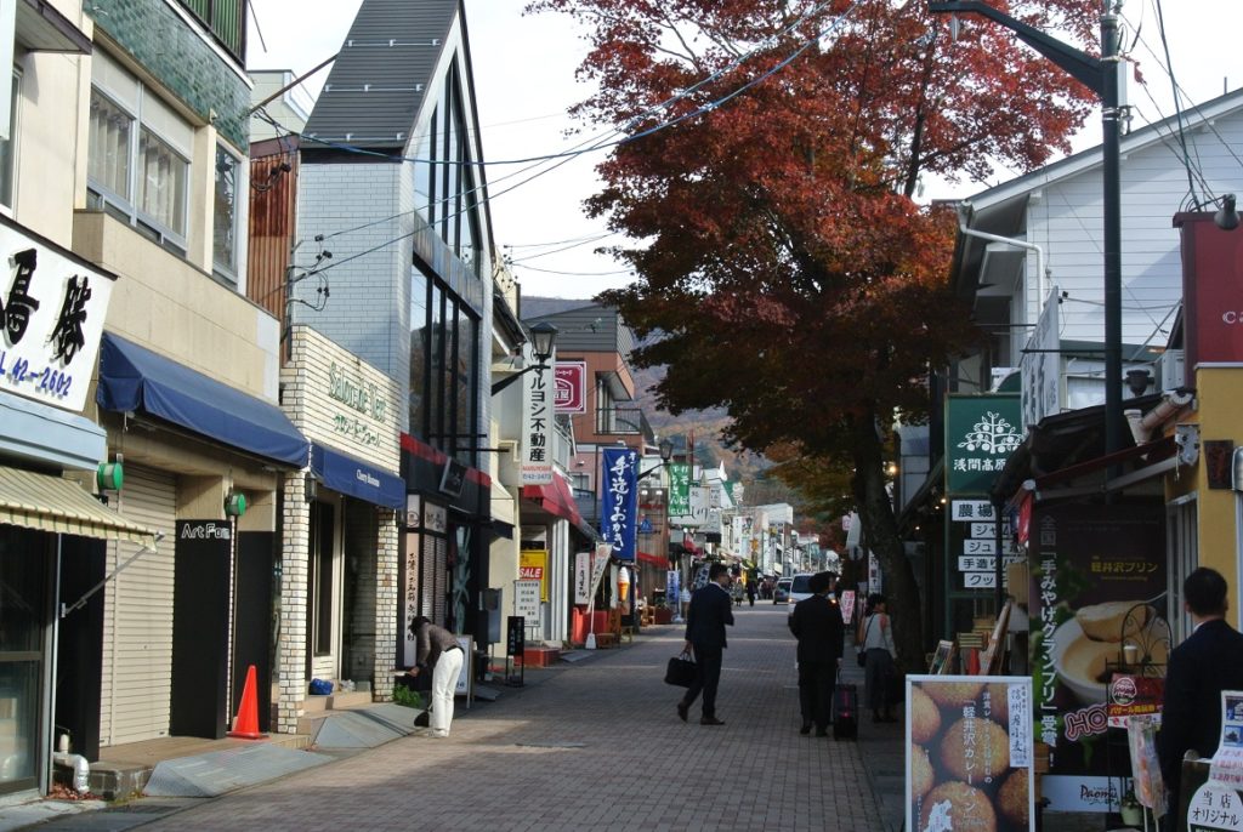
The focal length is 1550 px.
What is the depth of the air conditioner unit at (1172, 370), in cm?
1139.1
